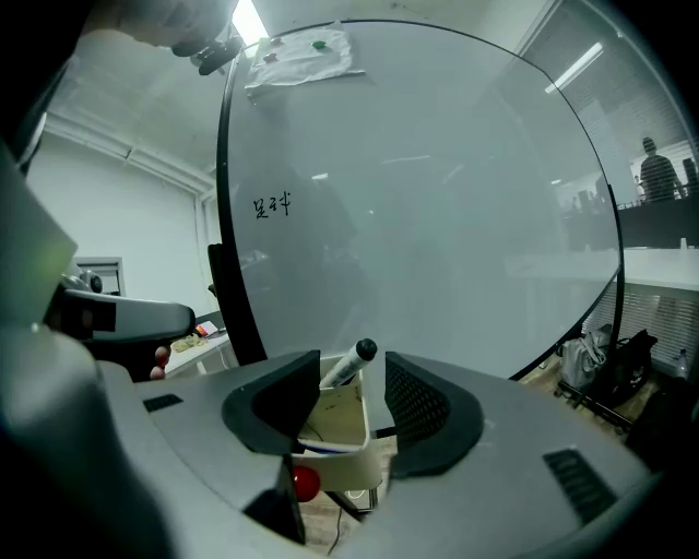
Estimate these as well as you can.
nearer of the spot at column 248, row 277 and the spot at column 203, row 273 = the spot at column 248, row 277
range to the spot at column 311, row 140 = 17.0 cm
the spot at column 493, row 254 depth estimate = 17.5 cm
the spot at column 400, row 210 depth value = 17.4 cm
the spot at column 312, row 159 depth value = 17.2 cm
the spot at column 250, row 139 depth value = 17.0 cm
